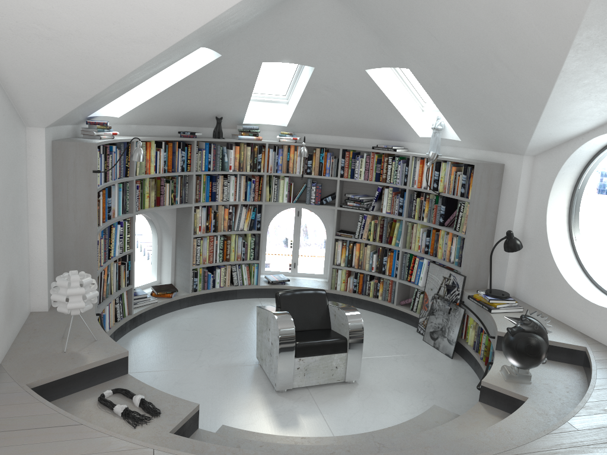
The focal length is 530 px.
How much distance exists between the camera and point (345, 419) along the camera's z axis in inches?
168

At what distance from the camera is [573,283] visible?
4.81m

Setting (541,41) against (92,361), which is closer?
(541,41)

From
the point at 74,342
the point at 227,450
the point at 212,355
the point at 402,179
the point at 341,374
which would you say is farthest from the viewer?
the point at 402,179

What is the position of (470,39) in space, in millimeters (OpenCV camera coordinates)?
(1217, -1249, 3820)

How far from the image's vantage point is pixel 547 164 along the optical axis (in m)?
5.09

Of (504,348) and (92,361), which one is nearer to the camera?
(92,361)

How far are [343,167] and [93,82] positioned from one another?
12.5 ft

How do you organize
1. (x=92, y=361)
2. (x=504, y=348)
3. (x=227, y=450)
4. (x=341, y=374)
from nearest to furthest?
(x=227, y=450)
(x=92, y=361)
(x=504, y=348)
(x=341, y=374)

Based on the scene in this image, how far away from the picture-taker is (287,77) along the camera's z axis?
19.2 meters

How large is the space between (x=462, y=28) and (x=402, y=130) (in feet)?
8.59

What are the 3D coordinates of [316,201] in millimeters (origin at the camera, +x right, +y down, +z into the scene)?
(171, -136, 6742)

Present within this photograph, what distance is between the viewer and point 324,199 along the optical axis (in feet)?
22.2

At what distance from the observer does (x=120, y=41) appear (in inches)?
112

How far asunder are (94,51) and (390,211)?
430 cm

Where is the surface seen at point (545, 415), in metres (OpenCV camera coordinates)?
(1.65, 1.38, 3.57)

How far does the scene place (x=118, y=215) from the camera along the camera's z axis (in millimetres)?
5272

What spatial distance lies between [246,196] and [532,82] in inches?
150

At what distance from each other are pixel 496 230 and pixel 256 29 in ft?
10.5

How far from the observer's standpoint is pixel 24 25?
2.68m

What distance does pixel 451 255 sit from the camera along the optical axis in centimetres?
584

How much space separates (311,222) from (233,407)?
28692 mm

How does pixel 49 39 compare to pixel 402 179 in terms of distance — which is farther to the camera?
pixel 402 179
